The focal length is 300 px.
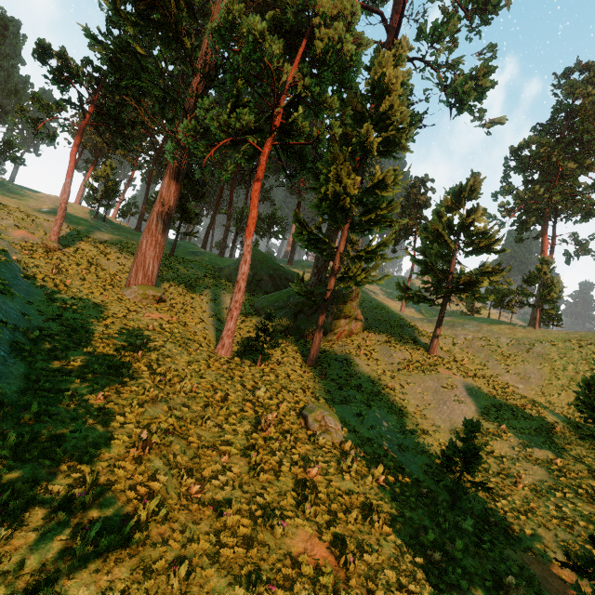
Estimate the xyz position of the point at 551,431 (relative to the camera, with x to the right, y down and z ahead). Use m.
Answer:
(15.17, 8.02, 17.75)

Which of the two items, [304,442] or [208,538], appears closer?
[208,538]

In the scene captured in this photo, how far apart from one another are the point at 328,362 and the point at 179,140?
788 inches

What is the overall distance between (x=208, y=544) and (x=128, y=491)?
2.21 m

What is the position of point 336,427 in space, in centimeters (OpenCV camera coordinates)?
(168, 566, 1299)

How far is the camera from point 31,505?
615 cm

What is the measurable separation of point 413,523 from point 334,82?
83.5 ft

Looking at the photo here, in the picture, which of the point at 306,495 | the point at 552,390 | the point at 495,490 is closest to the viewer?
the point at 306,495

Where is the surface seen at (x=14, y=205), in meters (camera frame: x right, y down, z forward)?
(-27.37, -8.85, 28.77)

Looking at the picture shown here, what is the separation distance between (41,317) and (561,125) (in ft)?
223

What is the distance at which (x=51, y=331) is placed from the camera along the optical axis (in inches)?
487

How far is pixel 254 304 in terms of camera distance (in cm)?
3014

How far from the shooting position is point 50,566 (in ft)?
17.6

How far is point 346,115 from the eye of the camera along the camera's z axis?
20.6 metres

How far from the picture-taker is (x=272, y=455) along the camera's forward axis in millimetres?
10547

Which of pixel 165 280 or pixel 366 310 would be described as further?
pixel 366 310

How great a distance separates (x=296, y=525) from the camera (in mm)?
7969

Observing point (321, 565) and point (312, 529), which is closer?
point (321, 565)

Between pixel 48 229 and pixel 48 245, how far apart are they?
8142 millimetres

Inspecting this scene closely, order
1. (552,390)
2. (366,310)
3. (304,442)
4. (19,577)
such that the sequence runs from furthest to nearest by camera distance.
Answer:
1. (366,310)
2. (552,390)
3. (304,442)
4. (19,577)

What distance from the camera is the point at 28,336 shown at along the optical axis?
36.4ft

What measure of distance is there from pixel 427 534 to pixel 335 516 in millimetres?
3224

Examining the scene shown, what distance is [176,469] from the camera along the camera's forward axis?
8.36 metres
